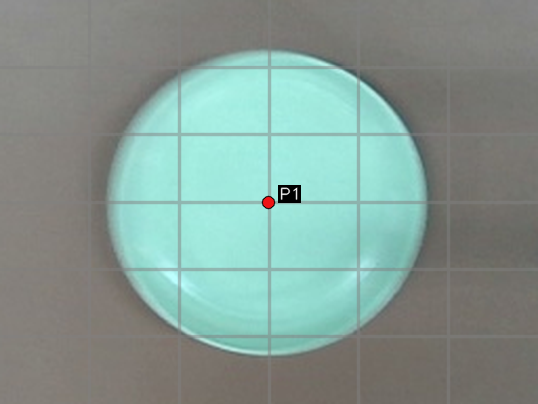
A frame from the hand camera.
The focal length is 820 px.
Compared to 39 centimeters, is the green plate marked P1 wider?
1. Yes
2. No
2. No

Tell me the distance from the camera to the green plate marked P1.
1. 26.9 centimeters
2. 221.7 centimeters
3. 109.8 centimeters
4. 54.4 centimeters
4. 54.4 centimeters

